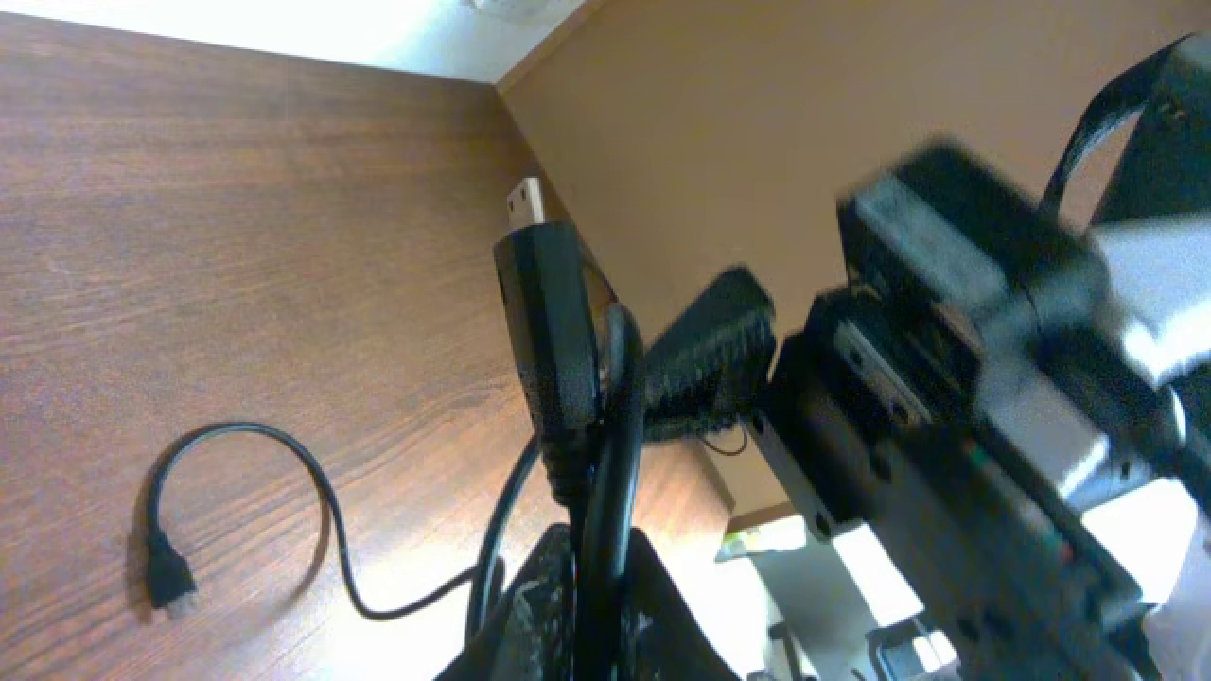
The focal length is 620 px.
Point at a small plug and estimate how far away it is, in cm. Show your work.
Pixel: (165, 577)
Endpoints: (152, 531), (181, 615)
Size in the image = sqrt((181 - 152)**2 + (615 - 531)**2) = 89 px
True size ~ 5.3 cm
Depth = focal length * true size / size in the image = 620 * 5.3 / 89 = 36.9 cm
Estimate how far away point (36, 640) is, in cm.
31.4
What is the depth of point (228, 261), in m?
0.488
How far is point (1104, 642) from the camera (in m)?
0.120
